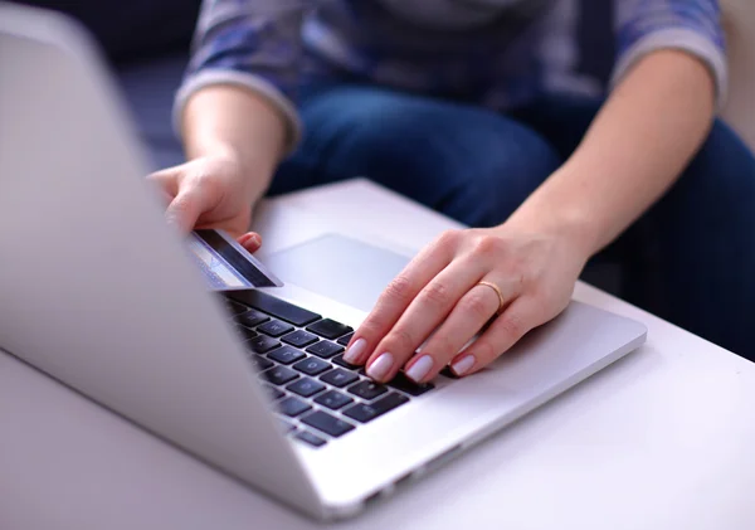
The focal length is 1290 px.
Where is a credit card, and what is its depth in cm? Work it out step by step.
Pixel: (228, 262)
Opposite edges: (189, 239), (282, 286)
Apparent size = √((282 − 189)² + (286 − 239)²) = 104 px
Actual size ≈ 6.3 cm
Distance from the camera = focal length × actual size ÷ apparent size = 1290 × 6.3 ÷ 104 = 78.1 cm
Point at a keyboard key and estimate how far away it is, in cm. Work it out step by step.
Pixel: (276, 307)
Opposite edges: (229, 293), (318, 319)
Apparent size = √((318 − 229)² + (319 − 293)²) = 93 px
Actual size ≈ 5.9 cm
Distance from the camera = focal length × actual size ÷ apparent size = 1290 × 5.9 ÷ 93 = 81.8 cm
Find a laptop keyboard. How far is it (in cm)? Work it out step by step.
Pixel: (312, 369)
Opposite edges: (227, 298), (373, 419)
Apparent size = √((373 − 227)² + (419 − 298)²) = 190 px
Actual size ≈ 10.9 cm
Distance from the camera = focal length × actual size ÷ apparent size = 1290 × 10.9 ÷ 190 = 74.0 cm
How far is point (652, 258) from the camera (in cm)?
120.1
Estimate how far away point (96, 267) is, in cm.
61.9
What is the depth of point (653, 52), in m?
1.09
